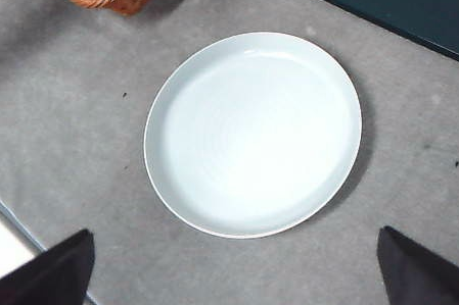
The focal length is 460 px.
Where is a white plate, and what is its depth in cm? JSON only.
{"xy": [254, 123], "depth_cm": 39.9}
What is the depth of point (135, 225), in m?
0.395
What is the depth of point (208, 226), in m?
0.365
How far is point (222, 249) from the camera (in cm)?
36.7
